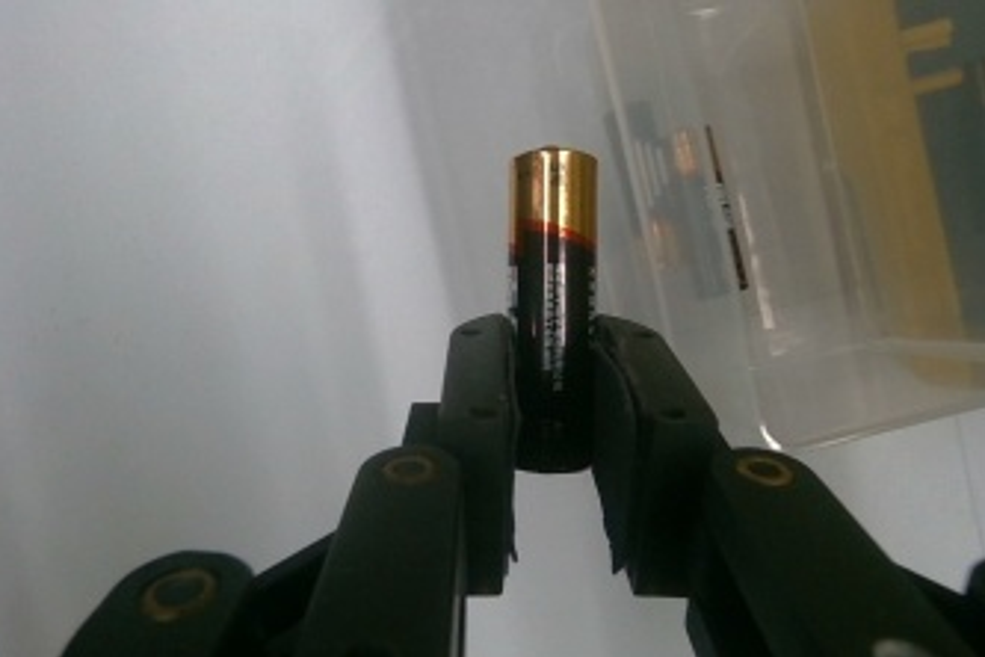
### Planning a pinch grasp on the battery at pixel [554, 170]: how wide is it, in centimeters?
1.3 centimeters

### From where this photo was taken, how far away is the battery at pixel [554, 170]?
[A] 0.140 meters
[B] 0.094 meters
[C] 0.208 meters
[B]

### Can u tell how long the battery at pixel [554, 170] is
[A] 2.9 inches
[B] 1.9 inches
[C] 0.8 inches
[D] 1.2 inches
[B]

